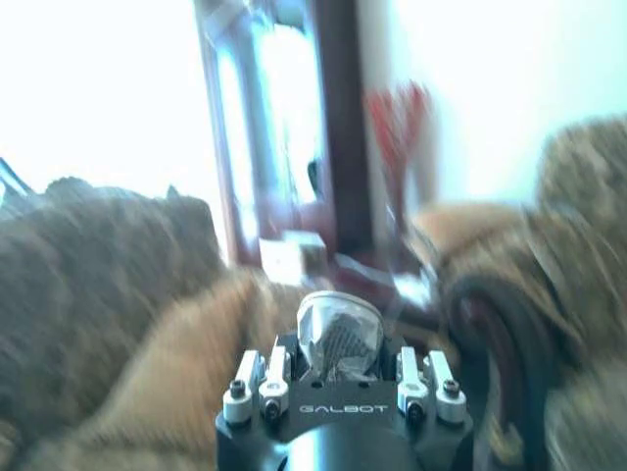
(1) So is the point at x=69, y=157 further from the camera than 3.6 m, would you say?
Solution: No.
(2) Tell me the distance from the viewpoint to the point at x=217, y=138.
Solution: 3.20 m.
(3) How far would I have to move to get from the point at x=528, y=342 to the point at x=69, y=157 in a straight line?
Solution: 3.20 m.
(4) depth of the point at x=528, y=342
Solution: 0.91 m.
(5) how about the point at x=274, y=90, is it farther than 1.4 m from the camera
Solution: Yes.
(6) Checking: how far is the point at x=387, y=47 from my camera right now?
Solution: 2.14 m.
